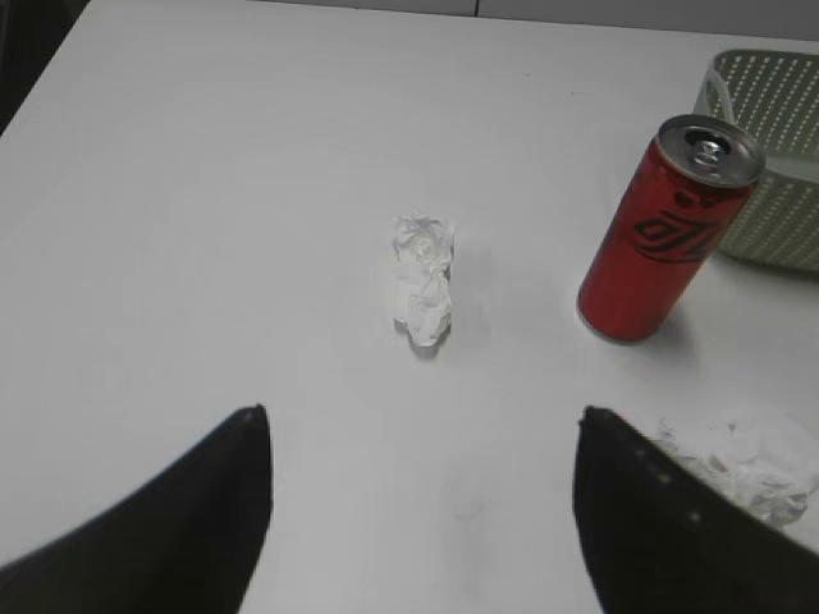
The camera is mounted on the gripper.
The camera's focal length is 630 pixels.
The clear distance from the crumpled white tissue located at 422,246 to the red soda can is 3 inches.
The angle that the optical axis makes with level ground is 53 deg.
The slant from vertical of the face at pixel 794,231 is 6 deg.
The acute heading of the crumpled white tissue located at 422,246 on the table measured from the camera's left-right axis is 88 deg.
